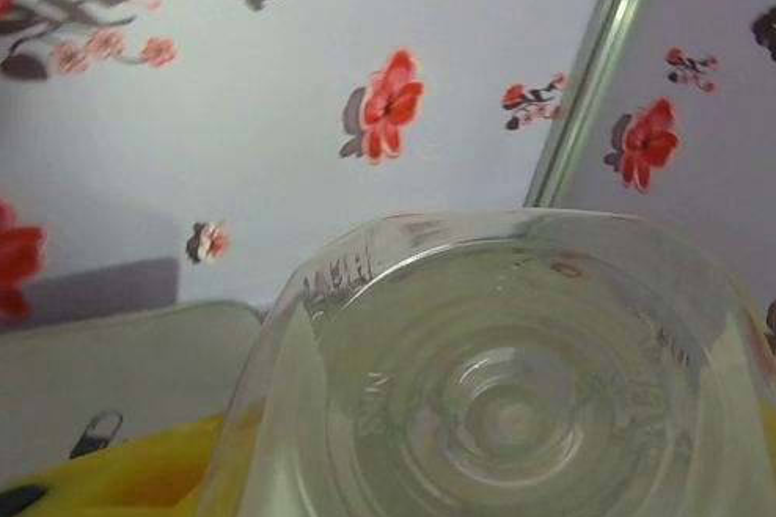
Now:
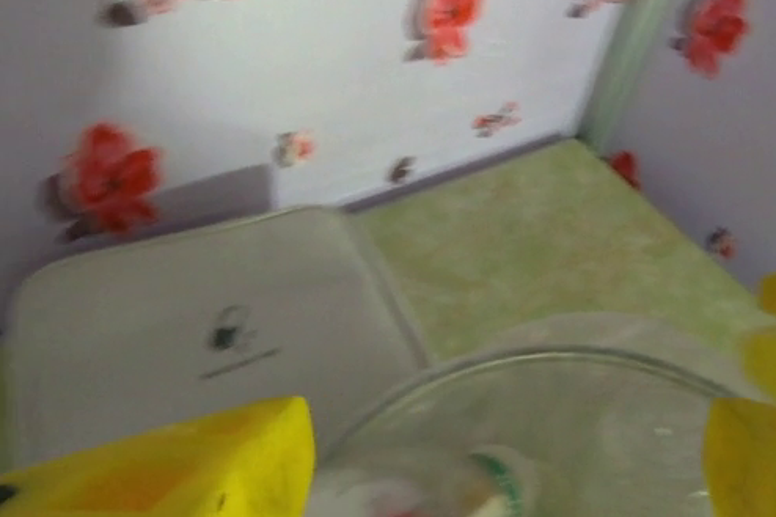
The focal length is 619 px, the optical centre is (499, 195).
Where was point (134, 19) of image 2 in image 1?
[43, 74]
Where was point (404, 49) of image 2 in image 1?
[340, 143]
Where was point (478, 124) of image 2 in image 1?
[412, 230]
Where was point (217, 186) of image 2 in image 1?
[111, 278]
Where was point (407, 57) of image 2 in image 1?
[342, 152]
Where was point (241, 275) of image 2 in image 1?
[123, 374]
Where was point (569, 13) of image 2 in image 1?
[507, 124]
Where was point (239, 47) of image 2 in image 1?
[156, 120]
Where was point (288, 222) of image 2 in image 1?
[189, 319]
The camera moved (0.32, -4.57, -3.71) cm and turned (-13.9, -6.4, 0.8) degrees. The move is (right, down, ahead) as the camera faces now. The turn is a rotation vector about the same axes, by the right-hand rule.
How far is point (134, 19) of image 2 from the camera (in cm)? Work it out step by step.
In image 1: (43, 74)
Lens distortion: small
Corrected for the turn = (43, 74) rotated by (13.9, 6.4, -0.8) degrees = (110, -71)
Parallax in y = -71 - 19 = -90 px
Pixels from centre = -71 - 195 = -266 px
Depth = (focal length * move down - pixels from centre * move ahead) / parallax = (619 * (-4.57) - (-266) * (-3.71)) / (-90) = (-2828.83 - 986.86) / (-90) = -3815.69 / (-90) = 42.4 cm
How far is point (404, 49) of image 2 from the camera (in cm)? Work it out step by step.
In image 1: (340, 143)
Lens distortion: small
Corrected for the turn = (340, 143) rotated by (13.9, 6.4, -0.8) degrees = (404, -10)
Parallax in y = -10 - 49 = -59 px
Pixels from centre = -10 - 195 = -205 px
Depth = (focal length * move down - pixels from centre * move ahead) / parallax = (619 * (-4.57) - (-205) * (-3.71)) / (-59) = (-2828.83 - 760.55) / (-59) = -3589.38 / (-59) = 60.8 cm
